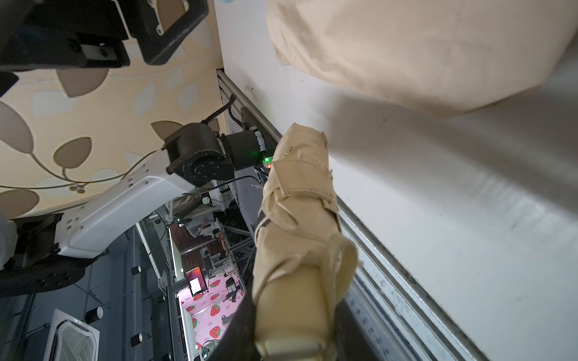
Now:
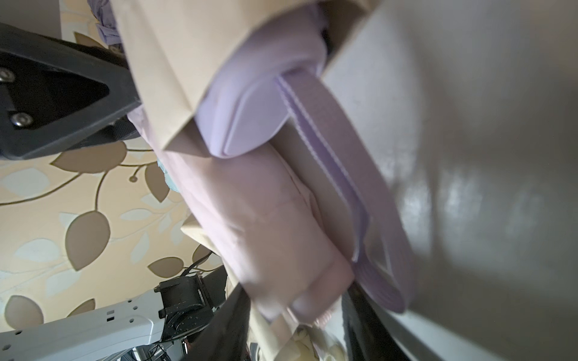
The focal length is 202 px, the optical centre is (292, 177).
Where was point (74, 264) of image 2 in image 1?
[66, 89]
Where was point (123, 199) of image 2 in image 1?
hidden
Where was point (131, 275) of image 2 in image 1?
[131, 127]
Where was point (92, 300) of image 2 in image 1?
[89, 139]
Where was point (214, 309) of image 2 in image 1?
[236, 166]
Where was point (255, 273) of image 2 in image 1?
moved
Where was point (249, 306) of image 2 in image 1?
moved
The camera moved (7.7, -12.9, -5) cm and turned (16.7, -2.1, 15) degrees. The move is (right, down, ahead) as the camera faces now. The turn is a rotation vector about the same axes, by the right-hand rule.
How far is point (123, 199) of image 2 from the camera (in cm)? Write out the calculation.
Match in image 1: hidden, so can't triangulate
Depth ≈ 56.0 cm
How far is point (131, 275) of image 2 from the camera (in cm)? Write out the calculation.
Match in image 1: (131, 127)
Lens distortion: small, but non-square pixels can throw off triangulation
Depth ≈ 62.3 cm
